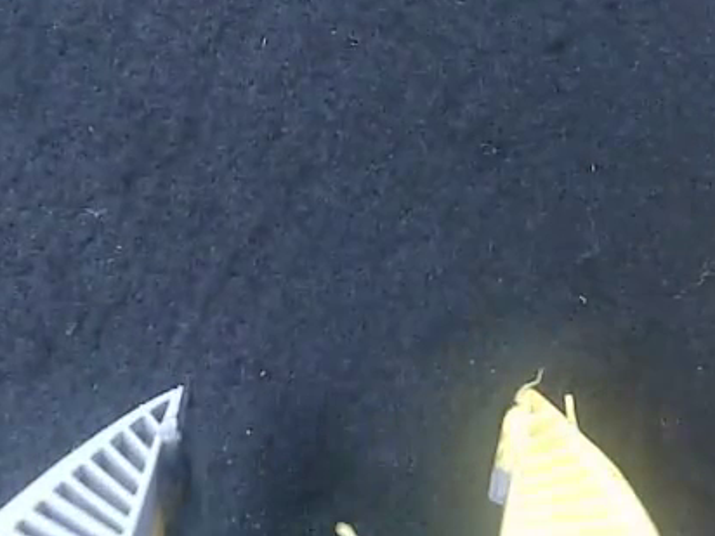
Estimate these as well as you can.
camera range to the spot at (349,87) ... 0.225 metres.
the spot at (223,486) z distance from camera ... 0.171 metres.
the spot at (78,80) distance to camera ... 0.217 metres.
